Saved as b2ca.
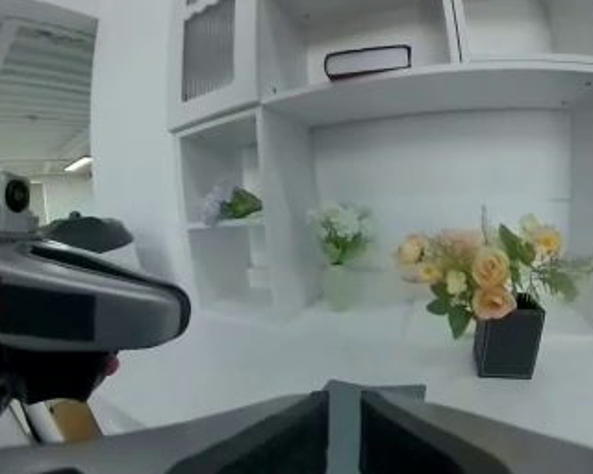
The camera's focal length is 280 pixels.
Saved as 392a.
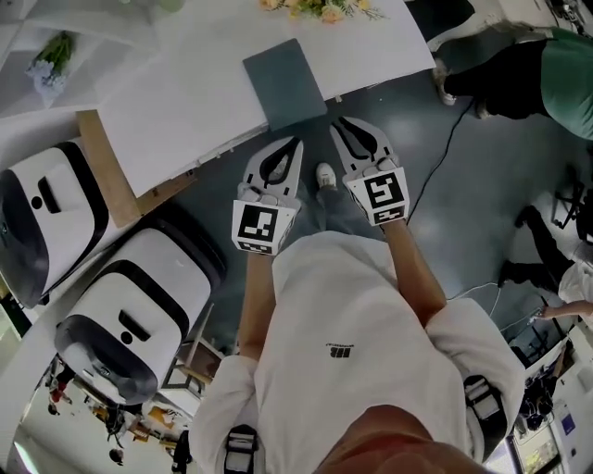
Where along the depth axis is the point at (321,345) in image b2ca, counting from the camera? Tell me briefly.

I'd estimate 0.55 m.

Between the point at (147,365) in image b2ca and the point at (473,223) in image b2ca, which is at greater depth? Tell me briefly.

Probably the point at (473,223) in image b2ca.

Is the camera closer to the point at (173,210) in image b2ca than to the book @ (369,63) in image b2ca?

No.

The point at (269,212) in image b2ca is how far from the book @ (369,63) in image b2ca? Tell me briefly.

Close to 0.37 m.

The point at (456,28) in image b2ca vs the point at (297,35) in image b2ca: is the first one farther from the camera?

No.

